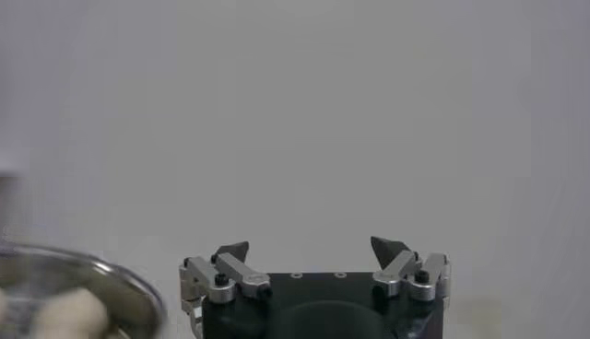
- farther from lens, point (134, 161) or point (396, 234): point (134, 161)
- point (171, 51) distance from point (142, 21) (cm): 14.4
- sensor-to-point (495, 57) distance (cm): 56.5
